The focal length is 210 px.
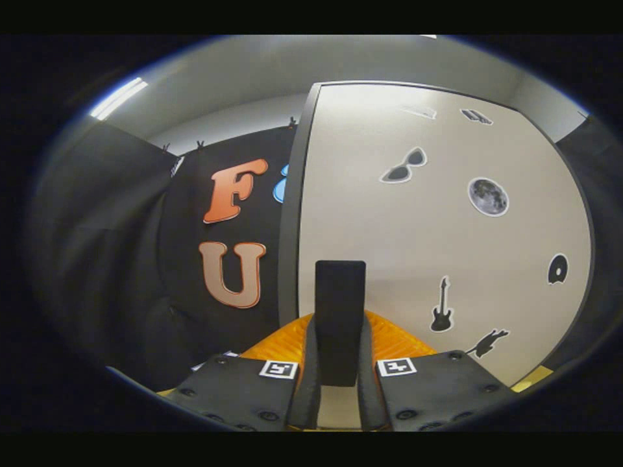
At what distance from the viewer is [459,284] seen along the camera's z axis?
152 millimetres

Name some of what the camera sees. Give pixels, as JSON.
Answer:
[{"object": "dark handle", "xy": [339, 311]}, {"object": "door", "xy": [436, 247]}]

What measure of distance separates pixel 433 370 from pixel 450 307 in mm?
122

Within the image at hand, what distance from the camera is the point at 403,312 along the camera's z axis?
15.8 cm

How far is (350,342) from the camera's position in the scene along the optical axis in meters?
0.115

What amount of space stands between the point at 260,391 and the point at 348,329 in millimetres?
76

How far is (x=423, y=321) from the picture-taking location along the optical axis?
0.497 ft

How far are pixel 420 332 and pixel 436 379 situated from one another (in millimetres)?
119

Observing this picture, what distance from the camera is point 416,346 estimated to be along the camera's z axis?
0.276 ft

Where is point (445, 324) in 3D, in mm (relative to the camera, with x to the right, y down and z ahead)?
(117, 93, 145)

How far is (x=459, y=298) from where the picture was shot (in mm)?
148

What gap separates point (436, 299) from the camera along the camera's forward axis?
0.504 ft

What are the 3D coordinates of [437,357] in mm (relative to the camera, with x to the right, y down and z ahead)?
(51, 60, 63)

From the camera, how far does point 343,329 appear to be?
0.117 m
